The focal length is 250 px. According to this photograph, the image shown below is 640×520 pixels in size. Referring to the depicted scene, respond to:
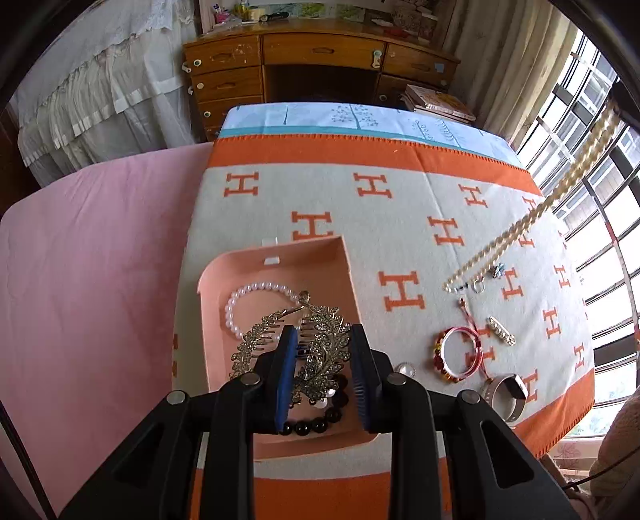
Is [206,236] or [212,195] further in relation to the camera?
[212,195]

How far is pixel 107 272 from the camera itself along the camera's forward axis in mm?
367

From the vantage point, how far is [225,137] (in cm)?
34.2

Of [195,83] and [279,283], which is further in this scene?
[195,83]

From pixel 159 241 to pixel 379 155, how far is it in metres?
0.421

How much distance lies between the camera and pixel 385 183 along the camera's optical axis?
1.027 feet

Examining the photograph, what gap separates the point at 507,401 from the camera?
0.649ft

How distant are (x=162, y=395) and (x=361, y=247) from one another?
367 millimetres

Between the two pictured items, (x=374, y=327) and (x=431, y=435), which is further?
(x=374, y=327)

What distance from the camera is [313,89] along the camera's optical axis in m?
1.029

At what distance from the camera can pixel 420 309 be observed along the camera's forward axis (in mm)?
243

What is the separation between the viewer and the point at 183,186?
1.491 feet

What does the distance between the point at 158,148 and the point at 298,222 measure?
1.185 meters

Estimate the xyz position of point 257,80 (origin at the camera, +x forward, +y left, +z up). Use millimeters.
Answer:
(806, 265, 825)

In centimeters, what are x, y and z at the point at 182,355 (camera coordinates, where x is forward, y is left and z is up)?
(21.1, 13.7, -8.4)

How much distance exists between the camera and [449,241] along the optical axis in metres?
0.281

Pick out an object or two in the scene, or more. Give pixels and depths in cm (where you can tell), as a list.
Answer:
- pink tray (280, 256): 22.6 cm
- small pin (499, 330): 23.0 cm
- white pearl bracelet (240, 299)
- silver cuff (506, 393): 20.2 cm
- black bead bracelet (316, 424)
- clear stone (404, 370)

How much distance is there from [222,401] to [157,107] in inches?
48.91
